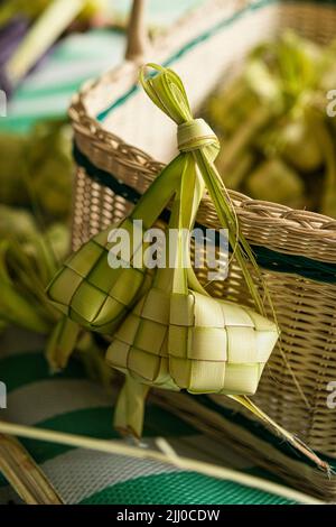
What's the z-distance of the diamond-shaped ketupat at <194, 343> from the camera?
[A] 685 centimetres [B] 70 centimetres [C] 150 centimetres [D] 321 centimetres
-> B
Which of the surface at <31, 285> or the surface at <213, 249> is the shorter distance from the camera?
[A] the surface at <213, 249> [B] the surface at <31, 285>
-> A
What's the distance to the surface at <207, 151> from the camera position?
[A] 33 centimetres [B] 15 centimetres [C] 72 centimetres
-> C
Estimate the camera's range to the surface at <203, 302>.
[A] 137 centimetres [B] 37 centimetres [C] 71 centimetres [D] 19 centimetres
-> C
